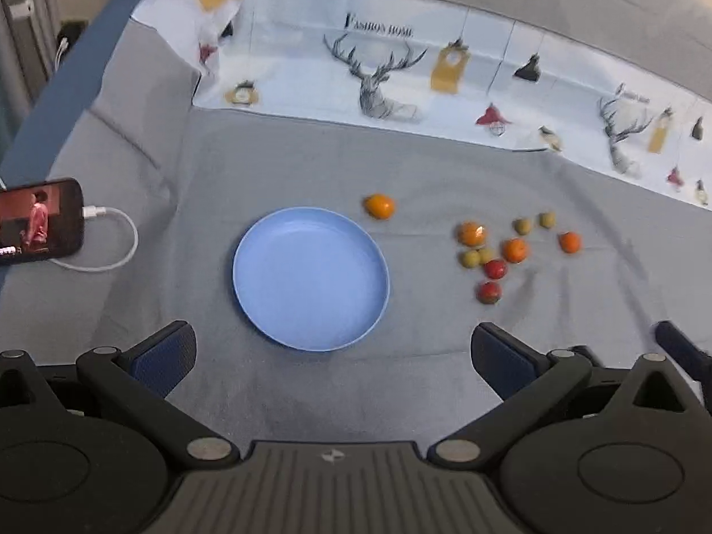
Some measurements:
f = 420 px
Q1. Looking at the picture, what's the actual width of the light-blue plate (cm)? Just the number.
A1. 19

Q2. Tell me: the red fruit at [495, 268] or the phone, which is nearer the camera?
A2. phone

